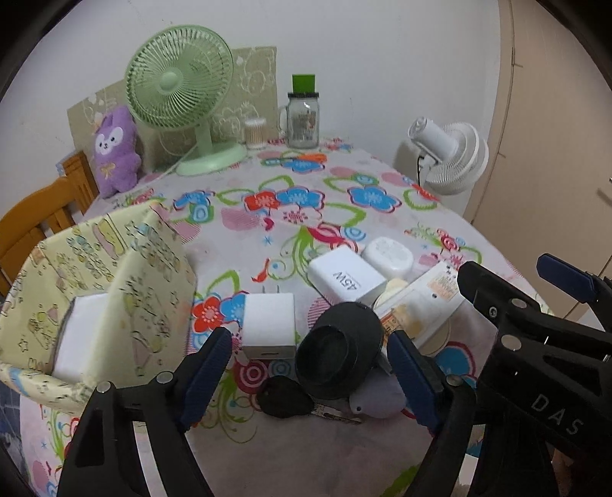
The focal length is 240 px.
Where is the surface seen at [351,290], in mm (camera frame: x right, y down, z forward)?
(34, 18, 182)

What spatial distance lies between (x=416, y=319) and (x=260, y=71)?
645 millimetres

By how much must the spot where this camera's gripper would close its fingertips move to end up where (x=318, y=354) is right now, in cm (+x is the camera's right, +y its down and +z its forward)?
(0.7, 2.1, 1.4)

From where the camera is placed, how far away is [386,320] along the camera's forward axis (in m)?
0.16

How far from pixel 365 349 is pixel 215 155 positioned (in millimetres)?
486

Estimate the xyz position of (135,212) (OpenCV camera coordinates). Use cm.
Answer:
(-13.7, -4.4, 14.7)

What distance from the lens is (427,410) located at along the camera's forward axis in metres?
0.06

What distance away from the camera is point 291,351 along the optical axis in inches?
6.21

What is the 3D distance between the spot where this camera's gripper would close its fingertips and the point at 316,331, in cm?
2.2

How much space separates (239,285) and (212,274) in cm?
3.6

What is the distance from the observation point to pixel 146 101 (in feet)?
0.86

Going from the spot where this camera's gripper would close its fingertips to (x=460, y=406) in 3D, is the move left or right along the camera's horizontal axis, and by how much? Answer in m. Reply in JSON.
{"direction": "right", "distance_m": 0.048}

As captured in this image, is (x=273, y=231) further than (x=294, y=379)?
Yes

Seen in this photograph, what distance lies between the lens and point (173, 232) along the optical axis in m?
0.17

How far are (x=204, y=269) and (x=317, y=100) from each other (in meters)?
0.45

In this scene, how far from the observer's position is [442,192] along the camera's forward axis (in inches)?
26.37

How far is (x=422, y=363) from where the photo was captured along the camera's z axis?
0.260ft

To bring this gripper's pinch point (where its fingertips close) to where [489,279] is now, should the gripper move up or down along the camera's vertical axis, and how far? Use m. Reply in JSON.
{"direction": "up", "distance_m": 0.029}

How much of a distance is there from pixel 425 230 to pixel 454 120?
0.86 m

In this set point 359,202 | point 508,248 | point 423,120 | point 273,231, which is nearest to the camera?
point 273,231

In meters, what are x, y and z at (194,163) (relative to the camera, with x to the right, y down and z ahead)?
(-0.245, -0.224, 0.428)

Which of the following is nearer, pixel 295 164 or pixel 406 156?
pixel 295 164

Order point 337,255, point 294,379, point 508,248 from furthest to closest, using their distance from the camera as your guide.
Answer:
point 508,248 → point 337,255 → point 294,379

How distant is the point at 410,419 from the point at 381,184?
1.163 ft

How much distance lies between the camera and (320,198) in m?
0.33

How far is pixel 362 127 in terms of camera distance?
0.65 metres

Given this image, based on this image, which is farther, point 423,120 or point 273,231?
point 423,120
